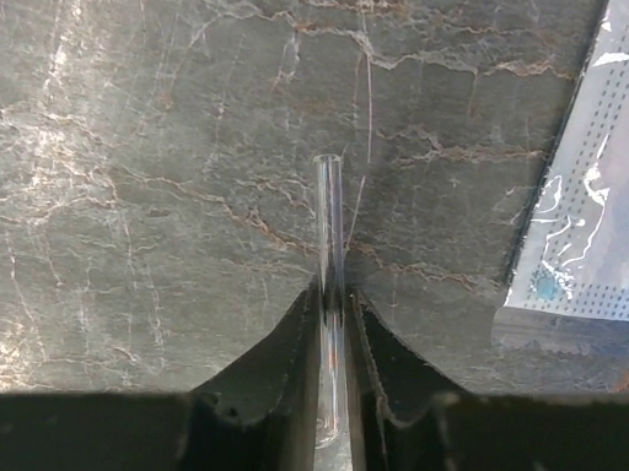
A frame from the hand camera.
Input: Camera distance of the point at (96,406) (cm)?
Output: It's roughly 3.4 cm from the lens.
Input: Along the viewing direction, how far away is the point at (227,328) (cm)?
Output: Its depth is about 15.7 cm.
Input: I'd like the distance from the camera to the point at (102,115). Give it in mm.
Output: About 131 mm from the camera.
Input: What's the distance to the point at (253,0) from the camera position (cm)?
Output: Looks like 12.0 cm.
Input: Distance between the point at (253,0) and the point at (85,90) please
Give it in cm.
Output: 4.6 cm or so.
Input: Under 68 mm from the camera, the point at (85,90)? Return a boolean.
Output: False
